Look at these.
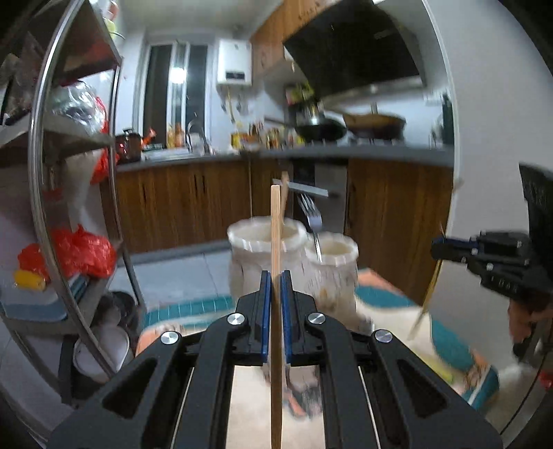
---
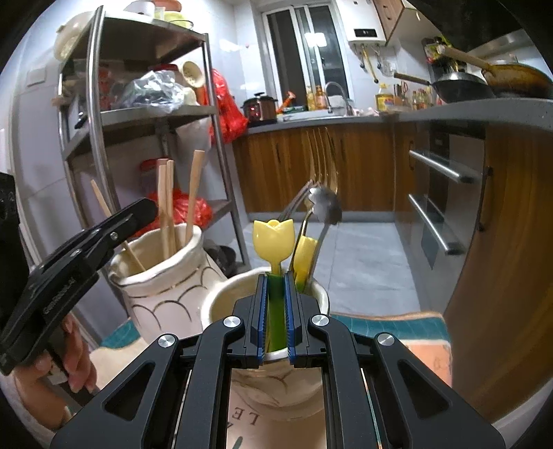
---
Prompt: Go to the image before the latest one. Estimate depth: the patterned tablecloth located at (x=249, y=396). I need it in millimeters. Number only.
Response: 173

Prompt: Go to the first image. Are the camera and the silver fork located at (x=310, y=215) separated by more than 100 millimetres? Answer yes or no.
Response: Yes

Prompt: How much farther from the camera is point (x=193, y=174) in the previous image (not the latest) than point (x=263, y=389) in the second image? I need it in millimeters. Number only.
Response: 1368

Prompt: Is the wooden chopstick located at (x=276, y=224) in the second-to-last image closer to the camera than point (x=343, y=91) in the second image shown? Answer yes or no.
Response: Yes

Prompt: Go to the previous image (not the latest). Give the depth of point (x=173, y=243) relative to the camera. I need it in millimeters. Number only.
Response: 1535

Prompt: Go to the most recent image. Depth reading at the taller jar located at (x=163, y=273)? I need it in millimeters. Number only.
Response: 110

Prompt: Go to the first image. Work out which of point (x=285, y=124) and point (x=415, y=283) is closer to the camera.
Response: point (x=415, y=283)

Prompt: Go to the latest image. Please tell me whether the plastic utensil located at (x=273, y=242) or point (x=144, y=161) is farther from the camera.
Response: point (x=144, y=161)

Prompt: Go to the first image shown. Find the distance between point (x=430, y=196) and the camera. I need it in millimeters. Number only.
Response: 437

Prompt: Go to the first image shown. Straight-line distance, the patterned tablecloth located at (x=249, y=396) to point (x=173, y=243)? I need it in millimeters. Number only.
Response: 1562

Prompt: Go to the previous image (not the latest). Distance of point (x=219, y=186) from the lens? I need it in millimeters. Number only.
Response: 1580

